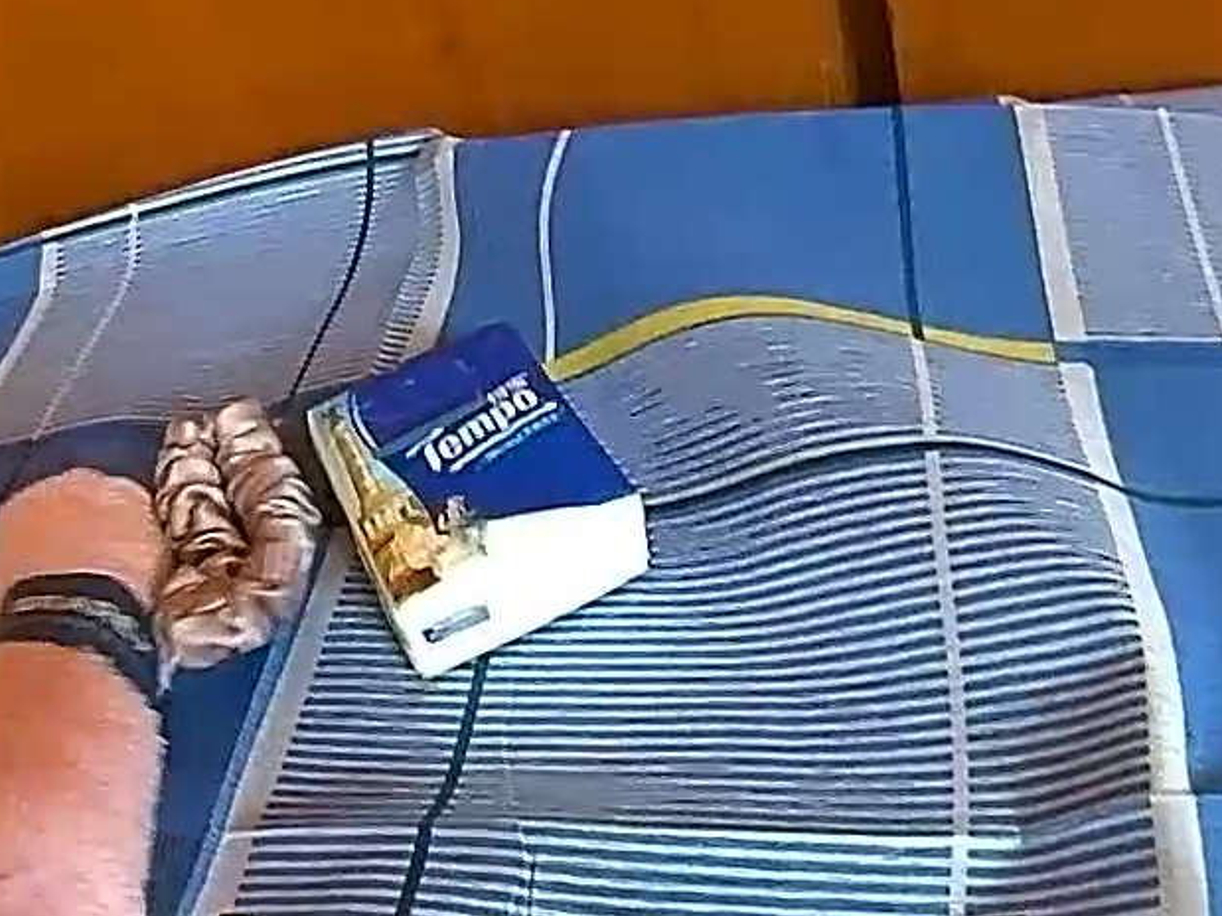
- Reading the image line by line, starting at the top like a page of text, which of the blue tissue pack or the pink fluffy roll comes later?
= the pink fluffy roll
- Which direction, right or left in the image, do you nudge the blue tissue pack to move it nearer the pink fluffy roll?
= left
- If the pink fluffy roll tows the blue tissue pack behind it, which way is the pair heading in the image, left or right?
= left
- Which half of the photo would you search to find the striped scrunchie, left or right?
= left
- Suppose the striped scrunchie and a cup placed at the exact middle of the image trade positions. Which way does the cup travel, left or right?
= left
